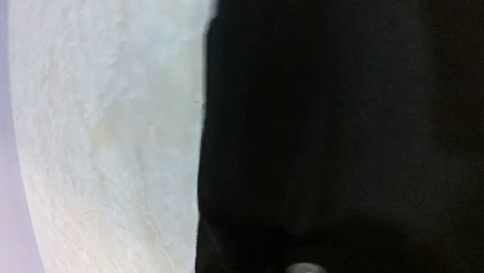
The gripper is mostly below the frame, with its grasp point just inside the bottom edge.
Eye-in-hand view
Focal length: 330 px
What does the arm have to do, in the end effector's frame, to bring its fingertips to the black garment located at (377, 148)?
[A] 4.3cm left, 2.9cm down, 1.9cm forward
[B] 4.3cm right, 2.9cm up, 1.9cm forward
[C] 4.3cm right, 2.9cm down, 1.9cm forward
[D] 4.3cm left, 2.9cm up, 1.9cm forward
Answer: B
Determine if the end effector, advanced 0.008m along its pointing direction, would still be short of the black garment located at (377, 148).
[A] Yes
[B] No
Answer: A
